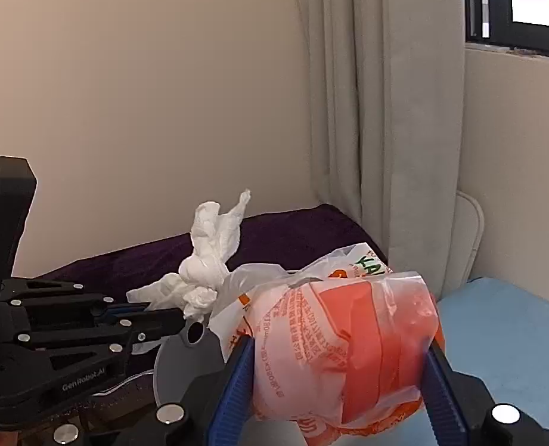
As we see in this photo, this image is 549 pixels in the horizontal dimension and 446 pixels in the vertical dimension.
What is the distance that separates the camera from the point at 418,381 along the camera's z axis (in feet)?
0.34

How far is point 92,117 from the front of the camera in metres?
0.75

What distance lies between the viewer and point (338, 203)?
0.91m

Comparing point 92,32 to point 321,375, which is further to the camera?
point 92,32

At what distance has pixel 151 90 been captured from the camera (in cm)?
77.4

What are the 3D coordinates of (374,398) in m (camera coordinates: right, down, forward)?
(0.030, 0.054, 0.101)

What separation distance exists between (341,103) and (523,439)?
762 mm

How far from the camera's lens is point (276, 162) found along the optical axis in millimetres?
953

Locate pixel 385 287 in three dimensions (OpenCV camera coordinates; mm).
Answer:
(35, 20, 112)

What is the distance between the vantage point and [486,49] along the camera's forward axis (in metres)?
0.57

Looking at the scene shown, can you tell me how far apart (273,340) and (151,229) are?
84.7 centimetres

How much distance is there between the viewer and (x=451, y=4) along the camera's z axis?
0.49m

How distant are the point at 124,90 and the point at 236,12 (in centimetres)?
31.0

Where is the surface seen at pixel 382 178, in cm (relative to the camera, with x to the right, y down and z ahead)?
(21.4, -9.1, 71.2)

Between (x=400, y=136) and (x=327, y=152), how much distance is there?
0.28 metres

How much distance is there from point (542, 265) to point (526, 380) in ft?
0.84

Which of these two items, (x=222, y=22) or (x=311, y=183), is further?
(x=311, y=183)

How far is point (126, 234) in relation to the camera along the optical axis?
34.59 inches

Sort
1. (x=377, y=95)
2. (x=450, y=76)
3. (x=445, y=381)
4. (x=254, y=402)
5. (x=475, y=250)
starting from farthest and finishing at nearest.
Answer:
(x=475, y=250) → (x=377, y=95) → (x=450, y=76) → (x=254, y=402) → (x=445, y=381)

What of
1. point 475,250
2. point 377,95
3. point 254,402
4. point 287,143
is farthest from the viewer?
point 287,143

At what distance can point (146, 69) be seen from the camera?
0.75m

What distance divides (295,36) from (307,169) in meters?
0.36

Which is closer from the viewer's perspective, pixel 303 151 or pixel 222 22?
pixel 222 22
